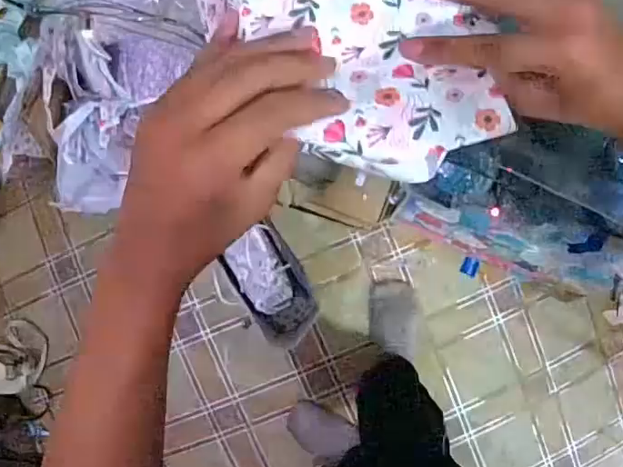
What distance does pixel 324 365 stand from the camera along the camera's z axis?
1246 mm

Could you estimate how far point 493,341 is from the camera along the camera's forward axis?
124.4 centimetres

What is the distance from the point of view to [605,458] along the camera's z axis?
1227mm

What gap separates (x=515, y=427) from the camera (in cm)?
122.9

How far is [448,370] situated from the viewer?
4.108ft

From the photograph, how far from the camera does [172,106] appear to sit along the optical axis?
0.880 feet

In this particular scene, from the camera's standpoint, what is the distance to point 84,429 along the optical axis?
0.30 metres

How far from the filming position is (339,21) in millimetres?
301
